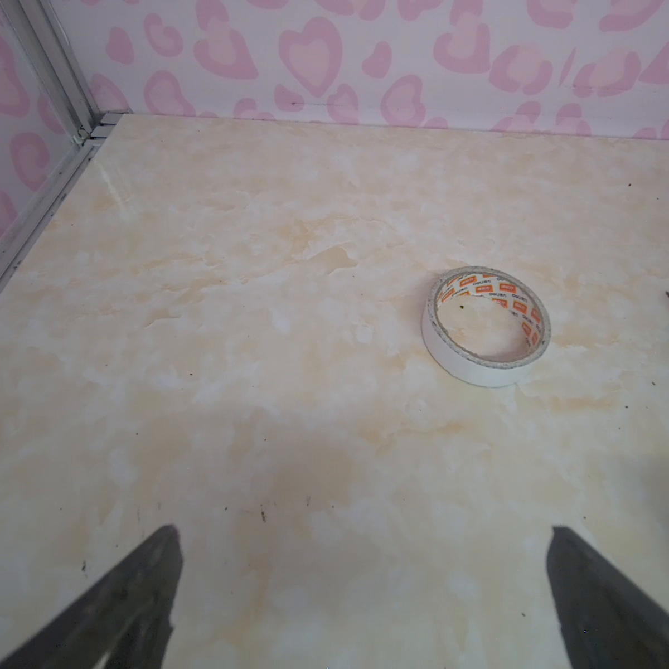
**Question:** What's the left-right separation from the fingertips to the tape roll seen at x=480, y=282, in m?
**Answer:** right: 0.10

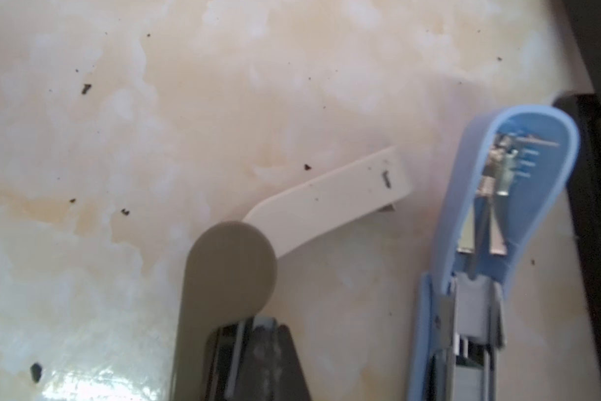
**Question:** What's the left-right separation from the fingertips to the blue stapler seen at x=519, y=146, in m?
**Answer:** right: 0.07

